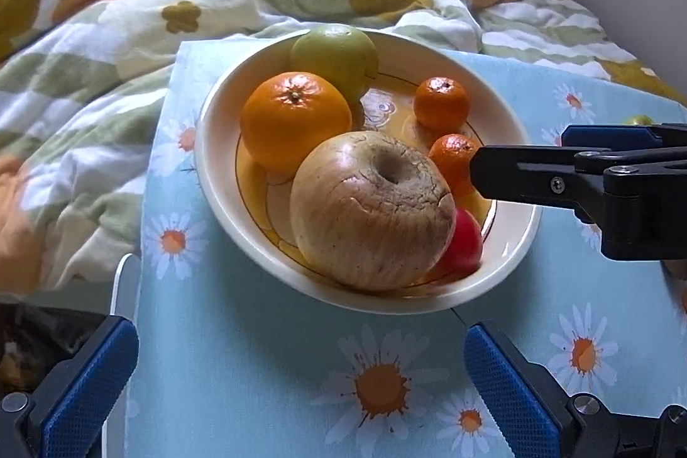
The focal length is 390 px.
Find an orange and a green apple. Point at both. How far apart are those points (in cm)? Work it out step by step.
Orange: at (293, 109), depth ~ 18.4 cm
Green apple: at (335, 53), depth ~ 21.5 cm
Gap across the image ~ 5.0 cm
Depth gap = 21.5 - 18.4 = 3.1 cm
Distance = sqrt(gap across the image**2 + depth gap**2) = sqrt(5.0**2 + 3.1**2) = 5.9 cm
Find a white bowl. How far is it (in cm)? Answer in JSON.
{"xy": [405, 61], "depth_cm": 25.9}
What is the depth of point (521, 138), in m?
0.213
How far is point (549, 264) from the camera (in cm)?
20.8
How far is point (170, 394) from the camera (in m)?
0.160
